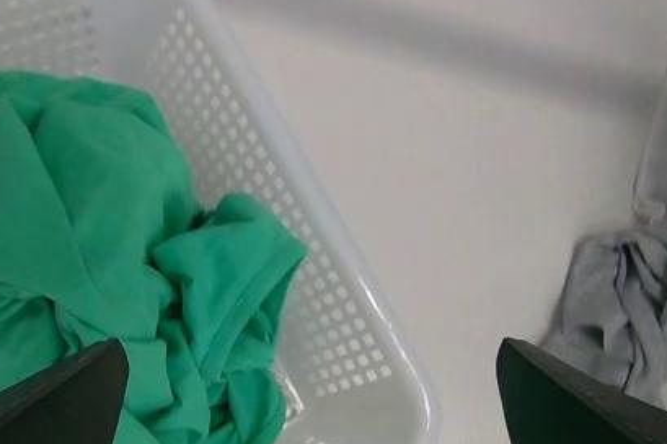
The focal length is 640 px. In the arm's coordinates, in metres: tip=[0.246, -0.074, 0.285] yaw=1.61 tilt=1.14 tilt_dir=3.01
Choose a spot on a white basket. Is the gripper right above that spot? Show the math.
White basket: at (108, 4)
Going straight down, the gripper lands at: (191, 387)
Error right in the picture ≈ -0.054 m
Error up in the picture ≈ 0.223 m
Picture right, in the arm's axes = (cos(yaw), sin(yaw)) = (cos(1.61), sin(1.61)) = (-0.039, 0.999)
Picture up, in the arm's axes = (-sin(yaw), cos(yaw)) = (-0.999, -0.039)
Move = error right × picture right + error up × picture up = -0.054 × (-0.039, 0.999) + 0.223 × (-0.999, -0.039) = (-0.221, -0.063) m
New position = tip + move = (0.246, -0.074) + (-0.221, -0.063) = (0.025, -0.137) m
Distance to move = √((-0.221)² + (-0.063)²) = 0.230 m
Lined up (within 0.02 m)? 0.230 ≥ 0.02, so no
